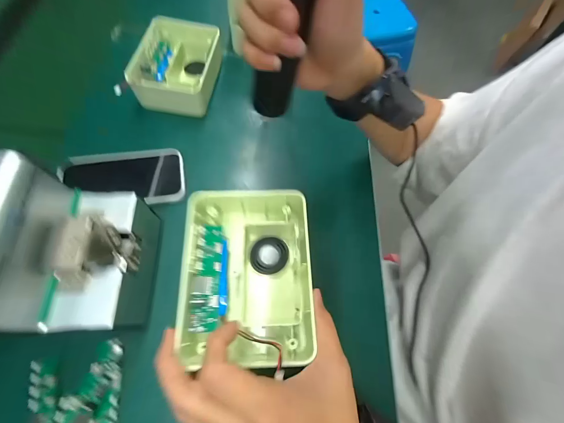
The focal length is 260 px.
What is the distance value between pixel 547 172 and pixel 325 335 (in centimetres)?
19.6

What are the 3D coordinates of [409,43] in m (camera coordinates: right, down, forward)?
(0.490, -0.649, 1.016)

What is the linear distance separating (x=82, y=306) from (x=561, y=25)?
7.370 ft

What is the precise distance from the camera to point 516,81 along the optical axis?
213mm

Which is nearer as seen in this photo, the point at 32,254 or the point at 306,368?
the point at 306,368

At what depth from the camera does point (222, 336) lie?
180mm

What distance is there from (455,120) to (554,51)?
3.40 inches

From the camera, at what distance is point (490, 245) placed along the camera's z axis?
0.220m

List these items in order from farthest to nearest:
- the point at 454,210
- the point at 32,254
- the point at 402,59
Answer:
1. the point at 402,59
2. the point at 454,210
3. the point at 32,254

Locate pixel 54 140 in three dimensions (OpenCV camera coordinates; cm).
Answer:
(-35.4, -11.1, 41.1)

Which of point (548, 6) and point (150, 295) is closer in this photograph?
point (150, 295)

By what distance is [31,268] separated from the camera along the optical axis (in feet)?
0.699

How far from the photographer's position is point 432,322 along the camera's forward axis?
0.970 ft

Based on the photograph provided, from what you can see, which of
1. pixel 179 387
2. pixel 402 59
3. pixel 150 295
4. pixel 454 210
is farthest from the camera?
pixel 402 59

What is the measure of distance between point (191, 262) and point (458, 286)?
255 mm

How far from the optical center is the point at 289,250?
0.266 m

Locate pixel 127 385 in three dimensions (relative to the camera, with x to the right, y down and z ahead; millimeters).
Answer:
(-159, 180, 271)

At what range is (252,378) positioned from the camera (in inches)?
6.51

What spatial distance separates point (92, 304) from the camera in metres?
0.221

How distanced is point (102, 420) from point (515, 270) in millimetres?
380

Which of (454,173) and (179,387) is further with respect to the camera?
(454,173)

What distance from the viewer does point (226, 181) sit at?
390mm

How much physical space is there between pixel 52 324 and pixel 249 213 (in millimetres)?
186
